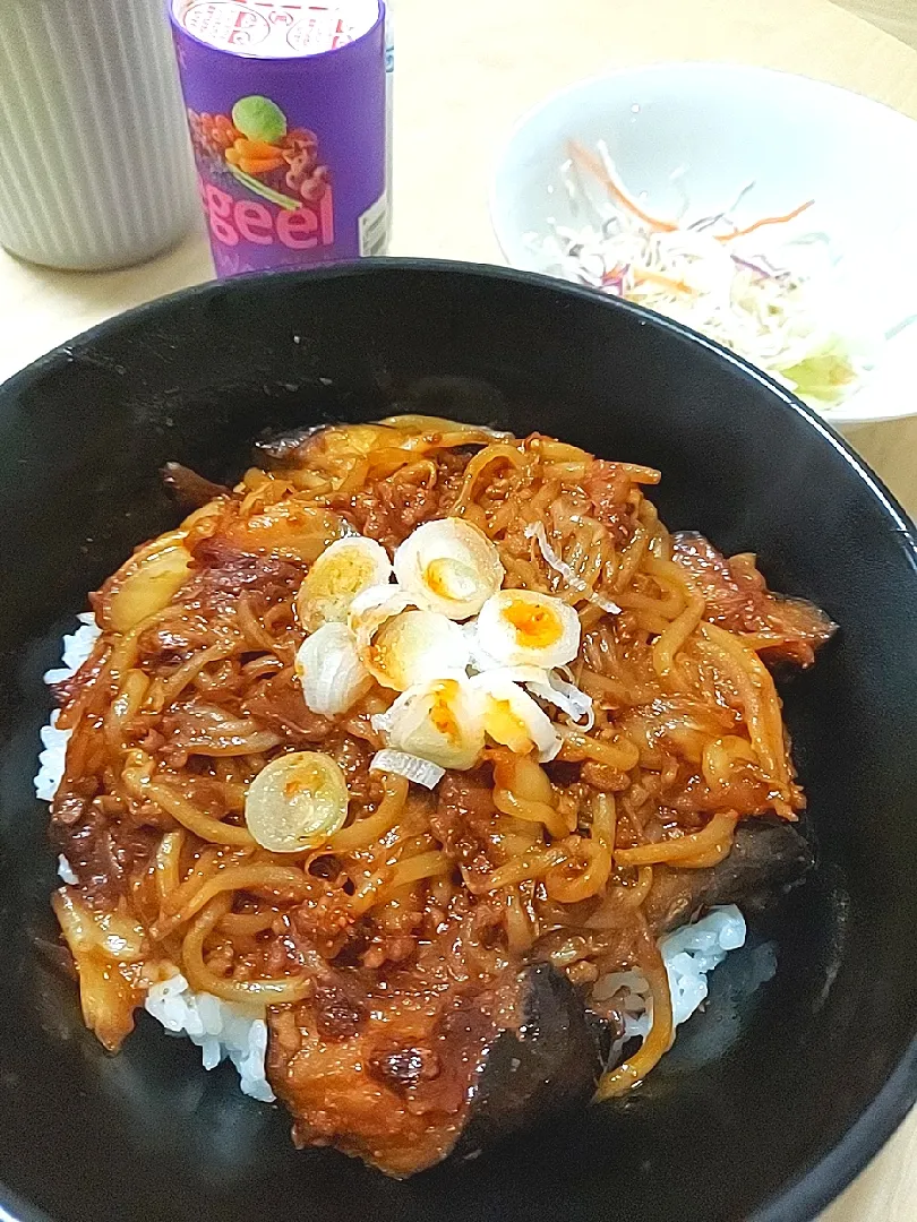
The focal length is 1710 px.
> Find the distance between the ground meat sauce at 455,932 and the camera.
31.6 cm
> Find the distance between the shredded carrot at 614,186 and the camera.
46.1 cm
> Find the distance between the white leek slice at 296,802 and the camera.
31.5 cm
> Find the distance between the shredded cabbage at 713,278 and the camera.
44.5 cm
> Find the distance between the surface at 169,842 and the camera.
31.8 cm
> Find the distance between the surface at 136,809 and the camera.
32.0 cm
